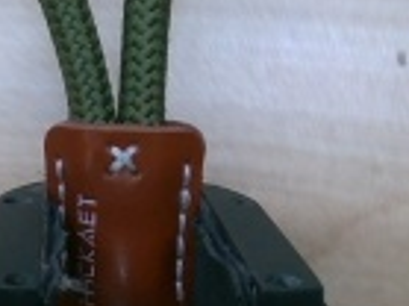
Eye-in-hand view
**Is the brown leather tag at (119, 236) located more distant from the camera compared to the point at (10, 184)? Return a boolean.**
False

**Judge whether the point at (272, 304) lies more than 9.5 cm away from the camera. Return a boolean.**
False

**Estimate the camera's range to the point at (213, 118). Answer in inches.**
4.9 in

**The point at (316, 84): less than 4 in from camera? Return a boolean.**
False

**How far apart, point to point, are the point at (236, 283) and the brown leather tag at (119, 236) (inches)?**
0.7 in

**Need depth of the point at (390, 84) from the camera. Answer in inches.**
5.1 in

